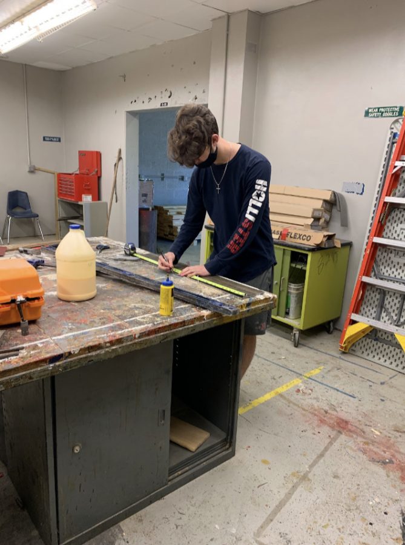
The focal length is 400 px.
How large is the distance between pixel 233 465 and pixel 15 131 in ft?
20.1

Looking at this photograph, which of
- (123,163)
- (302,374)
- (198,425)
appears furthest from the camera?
(123,163)

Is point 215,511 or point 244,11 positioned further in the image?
point 244,11

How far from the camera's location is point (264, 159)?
6.09 ft

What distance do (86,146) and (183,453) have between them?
5476 mm

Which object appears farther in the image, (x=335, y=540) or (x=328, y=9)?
(x=328, y=9)

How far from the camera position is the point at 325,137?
3316 mm

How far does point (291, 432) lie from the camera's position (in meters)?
2.13

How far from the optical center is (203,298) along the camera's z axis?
151 centimetres

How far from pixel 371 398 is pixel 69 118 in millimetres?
6099

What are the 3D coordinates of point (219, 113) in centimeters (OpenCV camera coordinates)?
(16, -154, 384)

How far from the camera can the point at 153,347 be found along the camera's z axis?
1.46m

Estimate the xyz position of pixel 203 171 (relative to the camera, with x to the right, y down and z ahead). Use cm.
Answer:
(1, -52, 202)

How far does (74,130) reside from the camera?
21.0ft

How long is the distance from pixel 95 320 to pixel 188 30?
3.85 metres

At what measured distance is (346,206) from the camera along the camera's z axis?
3.26 m

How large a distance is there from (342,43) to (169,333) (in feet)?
9.63

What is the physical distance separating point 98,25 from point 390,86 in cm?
295

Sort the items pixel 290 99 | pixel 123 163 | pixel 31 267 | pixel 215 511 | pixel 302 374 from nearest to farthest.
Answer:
pixel 31 267
pixel 215 511
pixel 302 374
pixel 290 99
pixel 123 163

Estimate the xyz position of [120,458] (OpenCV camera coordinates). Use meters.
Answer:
(-0.30, 0.69, 1.48)

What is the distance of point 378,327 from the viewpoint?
2822mm

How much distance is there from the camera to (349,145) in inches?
125

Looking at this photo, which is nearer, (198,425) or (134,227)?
(198,425)
